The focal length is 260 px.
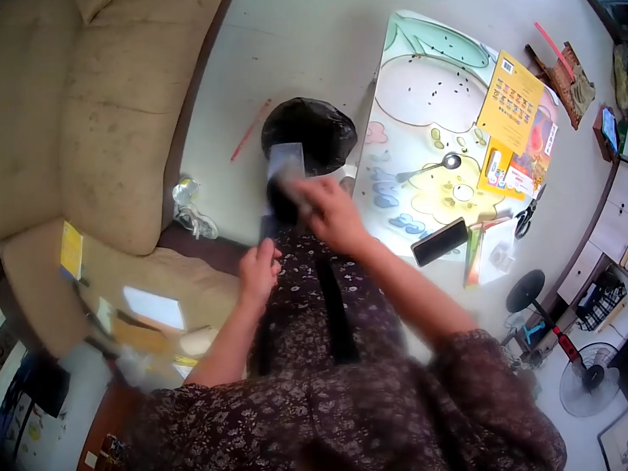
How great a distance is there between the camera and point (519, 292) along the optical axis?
144.0 cm

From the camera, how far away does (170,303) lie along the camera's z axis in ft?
2.896

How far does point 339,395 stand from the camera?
0.207 m

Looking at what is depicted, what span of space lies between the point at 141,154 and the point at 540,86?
3.887ft

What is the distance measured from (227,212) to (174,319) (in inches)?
21.22

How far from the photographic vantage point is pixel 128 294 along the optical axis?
0.853 m

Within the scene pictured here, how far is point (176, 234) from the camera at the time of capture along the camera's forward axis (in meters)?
1.187

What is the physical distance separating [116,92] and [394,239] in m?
0.954

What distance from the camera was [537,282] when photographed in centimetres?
137.4

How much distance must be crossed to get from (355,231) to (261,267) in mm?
145

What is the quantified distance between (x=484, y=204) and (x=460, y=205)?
0.084 meters

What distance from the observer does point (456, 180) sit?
1.836 feet

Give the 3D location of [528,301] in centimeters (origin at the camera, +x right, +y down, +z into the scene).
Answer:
(167.0, 55.8, 148.1)

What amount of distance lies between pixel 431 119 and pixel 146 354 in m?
1.460

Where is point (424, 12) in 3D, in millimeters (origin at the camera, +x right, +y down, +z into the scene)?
(457, -929, 711)

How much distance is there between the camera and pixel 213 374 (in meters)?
0.321

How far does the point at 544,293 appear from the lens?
141.5 cm

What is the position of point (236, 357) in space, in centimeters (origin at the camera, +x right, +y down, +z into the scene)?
(-11.1, 17.5, 33.2)
